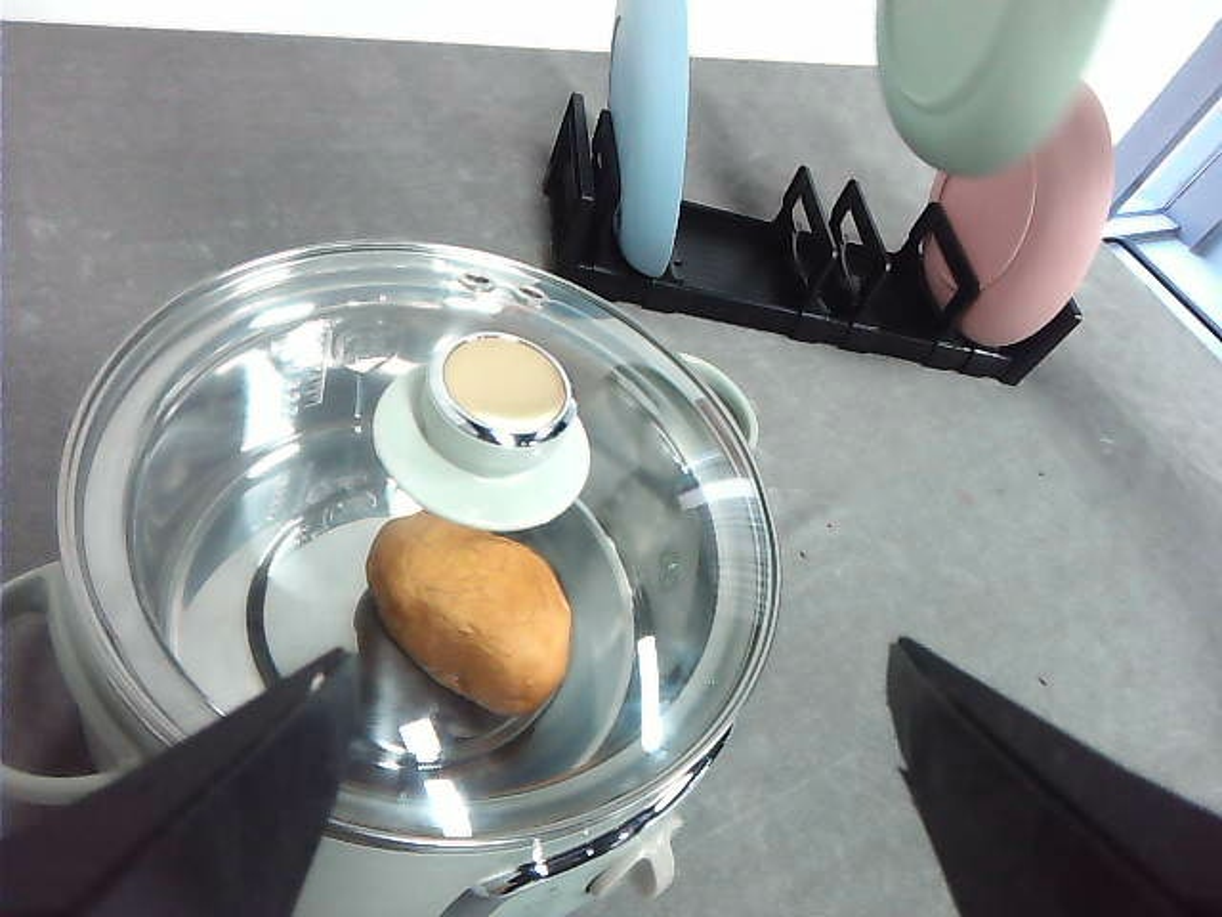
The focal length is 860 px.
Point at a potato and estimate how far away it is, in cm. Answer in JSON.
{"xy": [472, 612], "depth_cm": 32.5}
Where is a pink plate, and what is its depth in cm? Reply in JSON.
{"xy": [1041, 218], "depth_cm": 59.7}
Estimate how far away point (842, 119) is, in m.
0.945
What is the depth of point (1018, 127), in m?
0.487
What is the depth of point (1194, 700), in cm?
58.2
